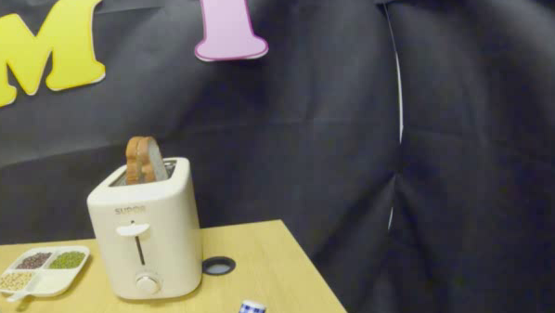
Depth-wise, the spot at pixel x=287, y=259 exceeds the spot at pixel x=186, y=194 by 9.2 cm.
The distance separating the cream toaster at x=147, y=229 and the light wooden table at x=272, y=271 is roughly 20.3 cm.
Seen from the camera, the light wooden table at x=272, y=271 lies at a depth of 40.1 cm.
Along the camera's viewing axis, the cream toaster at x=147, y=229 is 28.8 cm out.
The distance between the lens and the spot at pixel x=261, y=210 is 67.2 cm.
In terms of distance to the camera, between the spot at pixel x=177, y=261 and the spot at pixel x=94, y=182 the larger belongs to the spot at pixel x=94, y=182.
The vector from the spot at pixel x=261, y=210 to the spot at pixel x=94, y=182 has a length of 38.1 cm.
